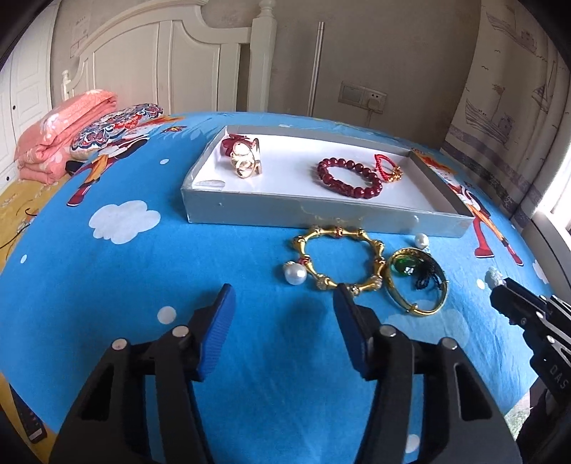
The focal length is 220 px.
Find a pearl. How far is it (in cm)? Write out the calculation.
Location: (294, 273)
Edges: (293, 261), (297, 284)
Size in the image = √((297 − 293)² + (284 − 261)²) = 23 px
Real size ≈ 1.5 cm
Depth = focal length × real size / size in the image = 220 × 1.5 / 23 = 14.3 cm
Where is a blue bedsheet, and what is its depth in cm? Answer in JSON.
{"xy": [284, 397], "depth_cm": 8.8}
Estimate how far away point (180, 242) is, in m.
0.154
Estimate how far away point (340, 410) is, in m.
0.083
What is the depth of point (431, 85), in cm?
54.7
